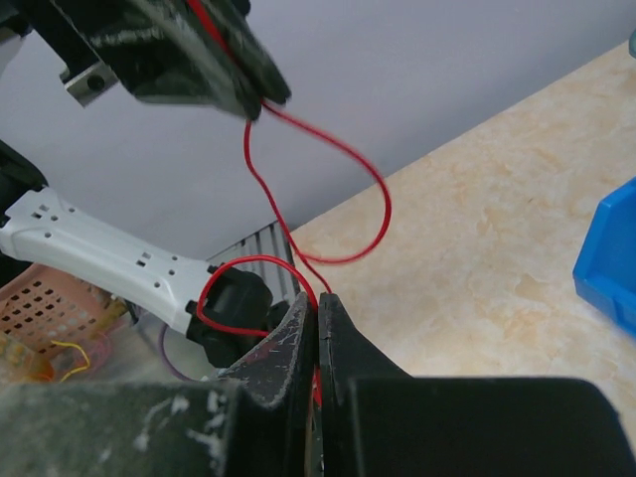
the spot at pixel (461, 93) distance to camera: 0.704 m
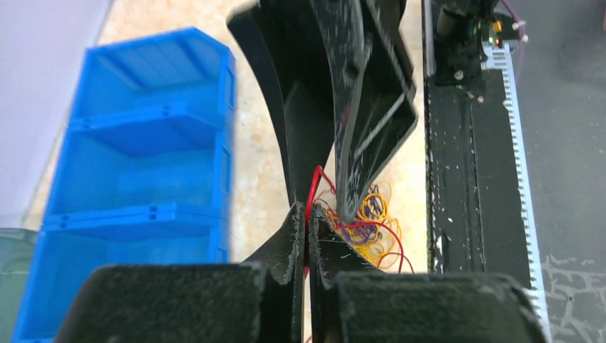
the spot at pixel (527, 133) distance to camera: 0.446 m
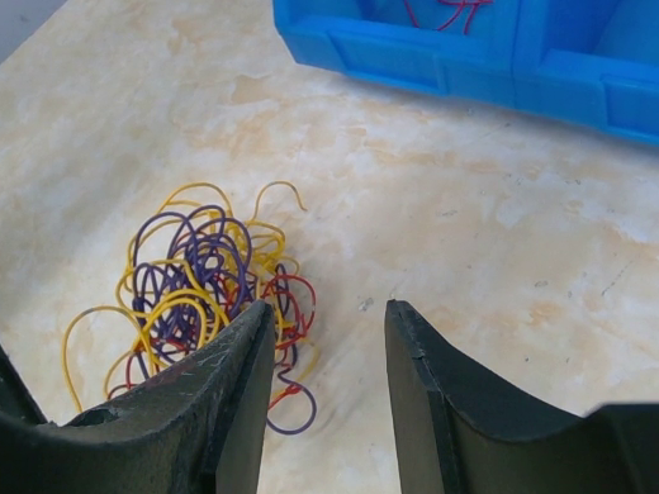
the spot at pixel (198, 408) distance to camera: 0.078 m
